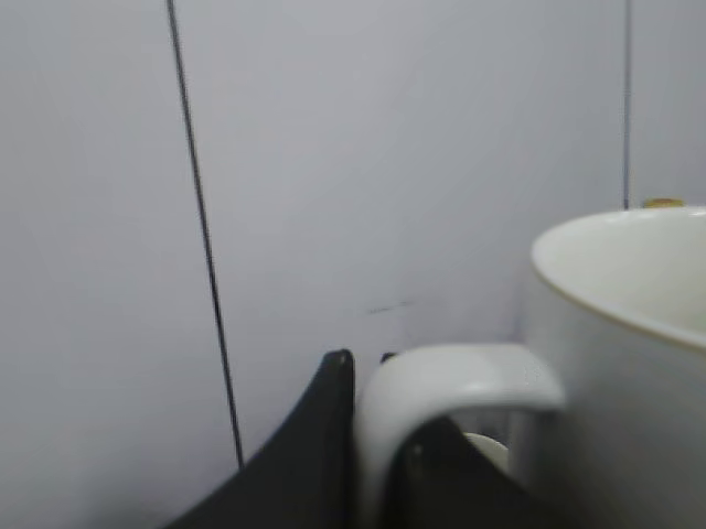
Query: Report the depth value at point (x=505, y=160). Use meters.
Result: I'd estimate 0.497 meters.
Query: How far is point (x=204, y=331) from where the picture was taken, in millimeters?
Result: It's 393 millimeters away.
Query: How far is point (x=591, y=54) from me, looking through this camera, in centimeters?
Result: 53.7 centimeters from the camera.
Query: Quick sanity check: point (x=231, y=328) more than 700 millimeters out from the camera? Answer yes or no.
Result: No.
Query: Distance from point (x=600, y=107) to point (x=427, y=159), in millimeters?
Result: That's roughly 226 millimeters.
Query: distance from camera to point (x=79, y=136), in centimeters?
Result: 34.3 centimeters.
